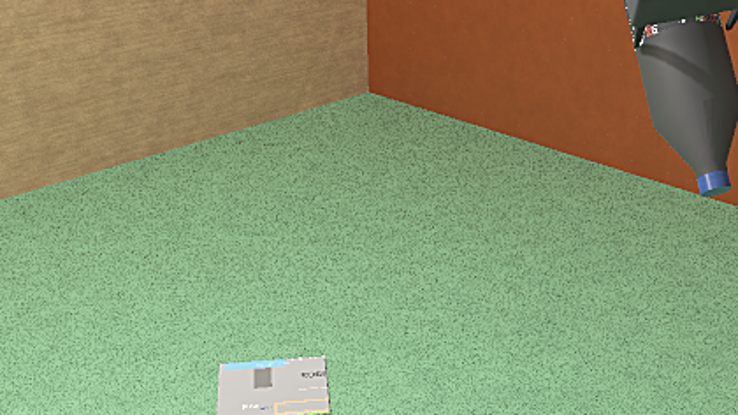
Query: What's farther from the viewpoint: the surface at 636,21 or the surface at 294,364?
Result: surface at 636,21
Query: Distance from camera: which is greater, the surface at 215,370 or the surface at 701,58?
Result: surface at 215,370
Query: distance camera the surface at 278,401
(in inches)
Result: 27.0
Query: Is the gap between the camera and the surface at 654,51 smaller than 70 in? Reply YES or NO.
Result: YES
